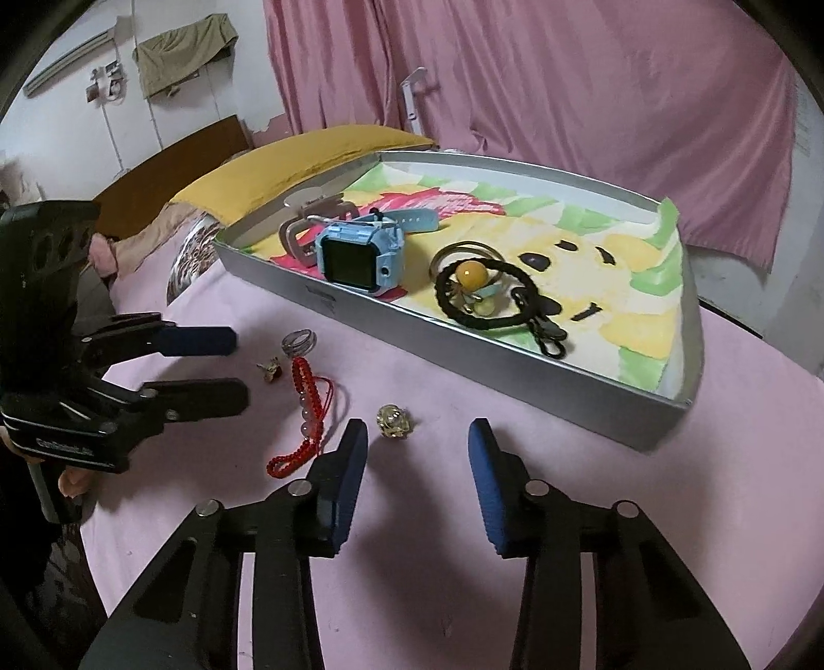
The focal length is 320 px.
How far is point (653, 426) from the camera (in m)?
0.095
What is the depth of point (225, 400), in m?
0.123
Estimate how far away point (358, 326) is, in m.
0.172
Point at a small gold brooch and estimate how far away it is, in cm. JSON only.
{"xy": [272, 367], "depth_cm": 16.7}
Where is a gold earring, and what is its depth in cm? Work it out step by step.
Position in the image: (394, 420)
Edge pixels: (376, 421), (411, 421)
Apparent span = 411 - 376 = 35 px
Real span ≈ 1.5 cm
Depth = focal length · real span / apparent span = 320 · 1.5 / 35 = 13.7 cm
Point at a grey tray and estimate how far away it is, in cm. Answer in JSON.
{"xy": [495, 361], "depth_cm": 12.3}
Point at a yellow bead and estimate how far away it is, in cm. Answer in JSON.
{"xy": [471, 271], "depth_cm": 16.2}
